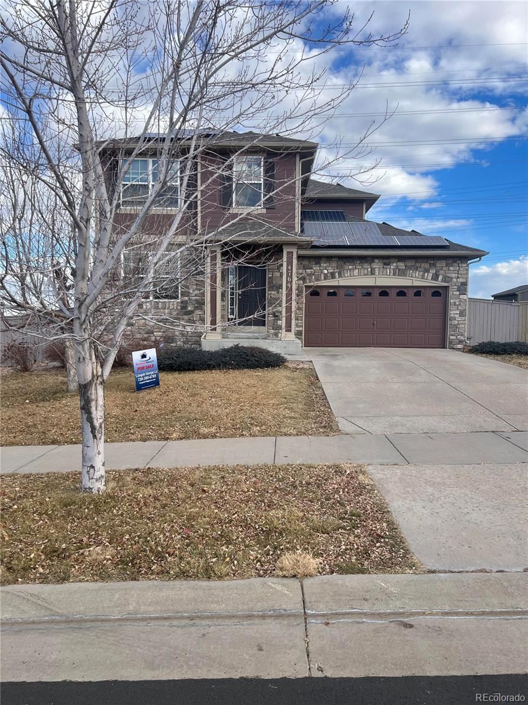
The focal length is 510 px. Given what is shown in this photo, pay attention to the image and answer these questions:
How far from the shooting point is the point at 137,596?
3.57 m

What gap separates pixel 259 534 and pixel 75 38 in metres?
4.58

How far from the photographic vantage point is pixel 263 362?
12.7 meters

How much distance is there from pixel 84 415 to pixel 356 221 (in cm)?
1812

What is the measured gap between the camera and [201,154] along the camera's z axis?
5.28 m

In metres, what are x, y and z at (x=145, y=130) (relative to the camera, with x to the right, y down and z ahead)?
(-1.12, -2.10, 4.79)

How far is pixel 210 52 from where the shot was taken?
14.6 feet

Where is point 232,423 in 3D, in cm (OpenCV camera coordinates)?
(-51, 117, 827)

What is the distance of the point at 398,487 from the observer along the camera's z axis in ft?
17.6

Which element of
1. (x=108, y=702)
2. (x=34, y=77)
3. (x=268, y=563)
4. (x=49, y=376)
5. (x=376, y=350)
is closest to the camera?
(x=108, y=702)

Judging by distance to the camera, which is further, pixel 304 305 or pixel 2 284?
pixel 304 305

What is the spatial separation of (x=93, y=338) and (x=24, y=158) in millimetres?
1765

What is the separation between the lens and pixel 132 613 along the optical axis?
3.41 m

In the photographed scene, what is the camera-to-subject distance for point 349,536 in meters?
4.32

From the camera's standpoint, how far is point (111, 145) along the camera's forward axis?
18.8 feet

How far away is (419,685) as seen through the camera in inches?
108

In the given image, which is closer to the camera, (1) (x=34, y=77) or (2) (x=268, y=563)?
(2) (x=268, y=563)

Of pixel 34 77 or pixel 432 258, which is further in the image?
pixel 432 258

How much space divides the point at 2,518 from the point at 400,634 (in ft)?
12.1

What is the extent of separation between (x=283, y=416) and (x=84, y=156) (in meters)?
5.30

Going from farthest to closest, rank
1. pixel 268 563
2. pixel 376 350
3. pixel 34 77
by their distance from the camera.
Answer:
pixel 376 350 > pixel 34 77 > pixel 268 563

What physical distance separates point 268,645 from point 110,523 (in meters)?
2.07

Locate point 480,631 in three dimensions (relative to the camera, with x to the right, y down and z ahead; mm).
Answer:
(1349, 1737, 3154)
